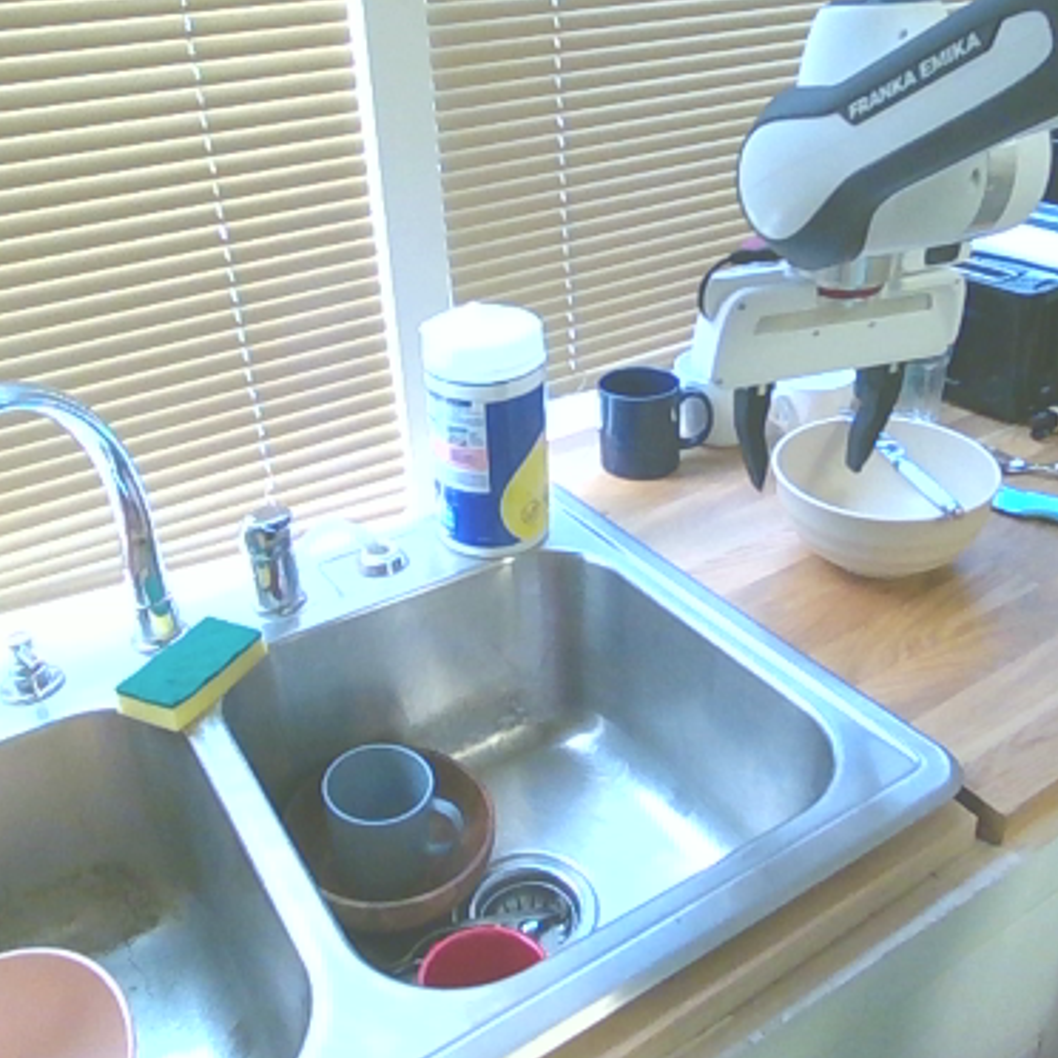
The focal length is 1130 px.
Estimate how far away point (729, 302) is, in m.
0.73
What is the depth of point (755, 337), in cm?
75.1
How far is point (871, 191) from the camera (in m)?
0.55
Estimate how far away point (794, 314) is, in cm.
75.5
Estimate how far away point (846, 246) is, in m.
0.58
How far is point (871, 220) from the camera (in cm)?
57.2
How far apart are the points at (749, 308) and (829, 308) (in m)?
0.06
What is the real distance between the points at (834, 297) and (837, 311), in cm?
2.5
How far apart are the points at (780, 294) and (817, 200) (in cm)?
17.4
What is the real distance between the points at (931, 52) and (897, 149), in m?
0.05
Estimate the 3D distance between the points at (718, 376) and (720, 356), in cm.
1.5
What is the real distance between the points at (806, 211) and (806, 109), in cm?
5.1
